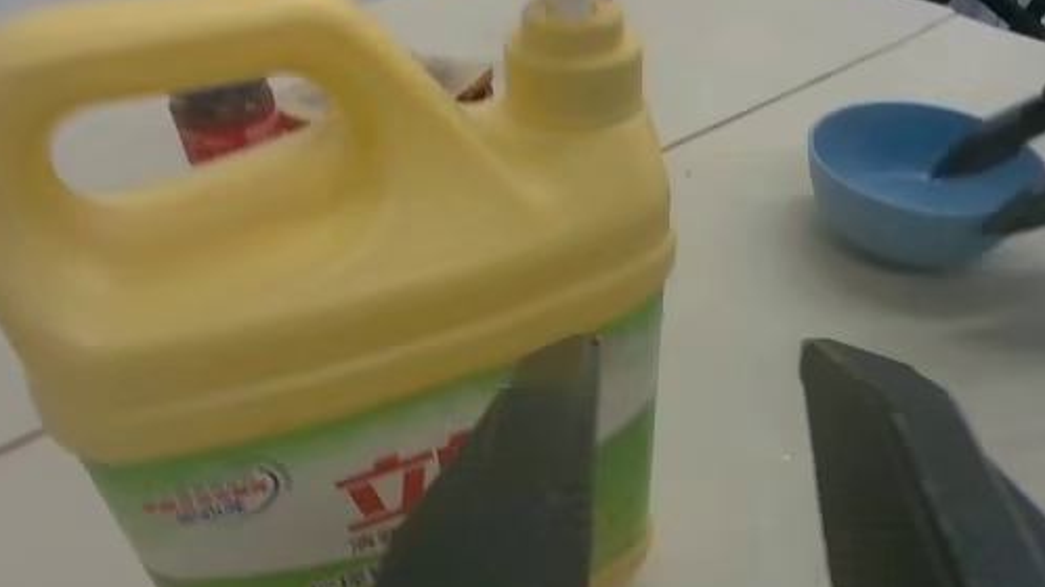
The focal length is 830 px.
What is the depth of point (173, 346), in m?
0.131
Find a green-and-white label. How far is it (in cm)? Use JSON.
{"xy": [261, 537], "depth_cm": 16.0}
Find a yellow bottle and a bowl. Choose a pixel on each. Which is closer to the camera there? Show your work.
Yellow bottle: at (265, 338), depth ≈ 13.6 cm
Bowl: at (867, 196), depth ≈ 39.3 cm
Depths: 13.6 < 39.3
Closer: yellow bottle
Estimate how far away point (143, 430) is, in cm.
13.4
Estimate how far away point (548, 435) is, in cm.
7.3
